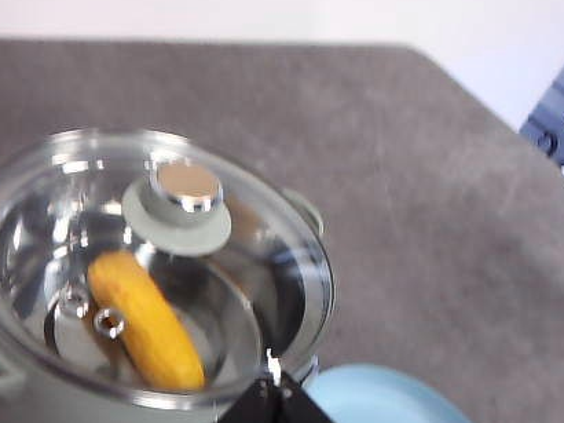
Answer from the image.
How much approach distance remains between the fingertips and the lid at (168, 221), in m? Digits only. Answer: 0.246
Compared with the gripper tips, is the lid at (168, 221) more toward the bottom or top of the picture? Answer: top
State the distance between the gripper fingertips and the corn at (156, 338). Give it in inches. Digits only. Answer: 12.0
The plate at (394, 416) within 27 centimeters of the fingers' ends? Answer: no
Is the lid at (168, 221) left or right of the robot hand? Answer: left
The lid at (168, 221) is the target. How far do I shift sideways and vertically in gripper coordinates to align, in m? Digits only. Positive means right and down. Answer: -0.064, 0.034
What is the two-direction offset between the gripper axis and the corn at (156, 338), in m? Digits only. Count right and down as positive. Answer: -0.081, 0.123
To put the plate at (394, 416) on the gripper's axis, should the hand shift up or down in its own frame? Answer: down
